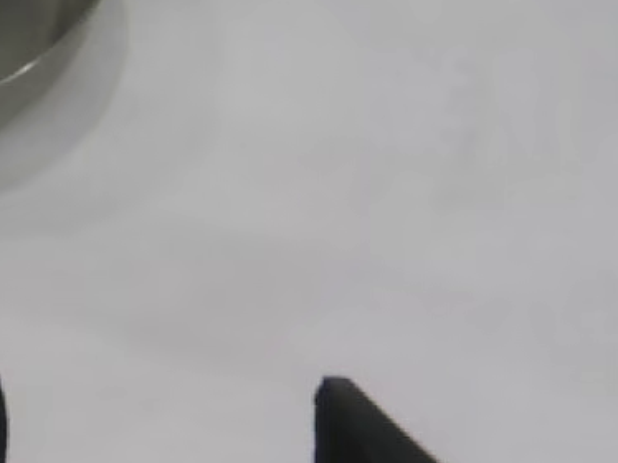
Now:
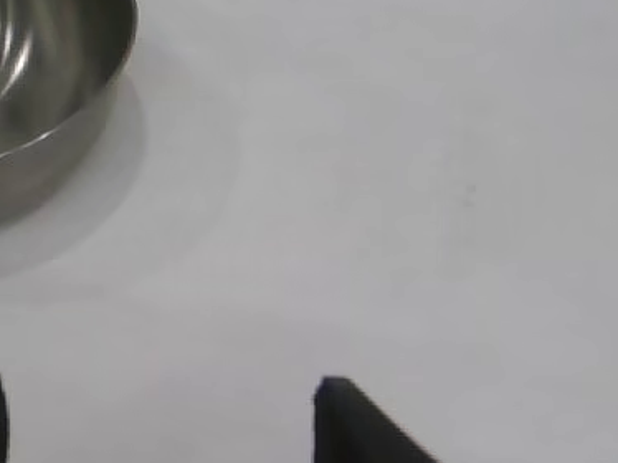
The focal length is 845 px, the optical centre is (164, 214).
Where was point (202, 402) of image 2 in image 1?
[174, 355]
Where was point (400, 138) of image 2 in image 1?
[400, 60]
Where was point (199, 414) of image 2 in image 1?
[170, 368]
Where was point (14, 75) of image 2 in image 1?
out of view
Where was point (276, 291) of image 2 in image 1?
[257, 235]
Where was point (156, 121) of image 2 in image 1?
[137, 27]
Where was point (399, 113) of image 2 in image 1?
[400, 29]
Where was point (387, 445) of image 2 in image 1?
on the gripper
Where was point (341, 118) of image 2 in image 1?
[338, 32]
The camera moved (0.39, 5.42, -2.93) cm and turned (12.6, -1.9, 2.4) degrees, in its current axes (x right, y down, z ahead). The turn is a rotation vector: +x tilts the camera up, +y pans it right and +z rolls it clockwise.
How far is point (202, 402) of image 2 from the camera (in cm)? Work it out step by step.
Match in image 1: (174, 355)
Lens distortion: small
Without the rotation = (174, 355) rotated by (-12.6, 1.9, -2.4) degrees = (214, 556)
Disparity in y = 556 - 402 = 154 px
Pixels from centre = 556 - 214 = 342 px
Depth = (focal length * move down - pixels from centre * move ahead) / disparity = (845 * 5.42 - 342 * (-2.93)) / 154 = (4579.9 - (-1002.06)) / 154 = 5581.96 / 154 = 36.2 cm
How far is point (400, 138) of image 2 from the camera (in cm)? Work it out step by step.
Match in image 1: (400, 60)
Lens distortion: small
Without the rotation = (400, 60) rotated by (-12.6, 1.9, -2.4) degrees = (424, 237)
Disparity in y = 237 - 138 = 99 px
Pixels from centre = 237 - 214 = 23 px
Depth = (focal length * move down - pixels from centre * move ahead) / disparity = (845 * 5.42 - 23 * (-2.93)) / 99 = (4579.9 - (-67.39)) / 99 = 4647.29 / 99 = 46.9 cm
